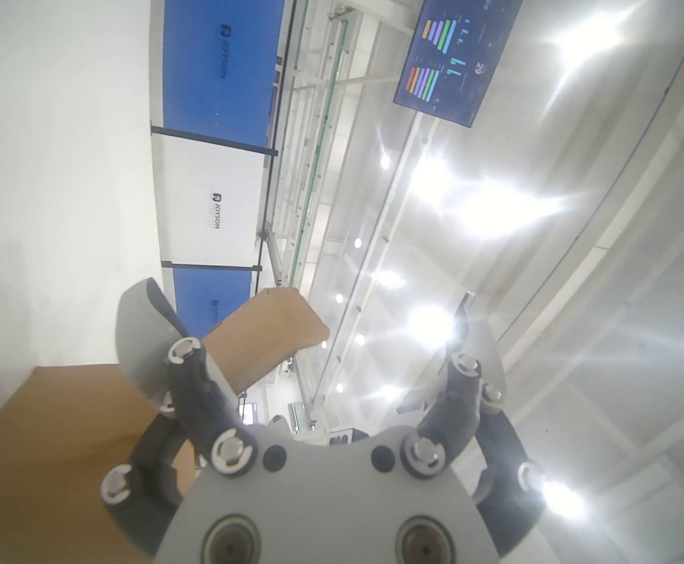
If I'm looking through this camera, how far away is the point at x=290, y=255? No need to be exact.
approx. 21 feet
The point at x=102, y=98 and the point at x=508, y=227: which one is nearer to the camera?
the point at x=102, y=98
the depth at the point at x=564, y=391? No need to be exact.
approx. 11 feet
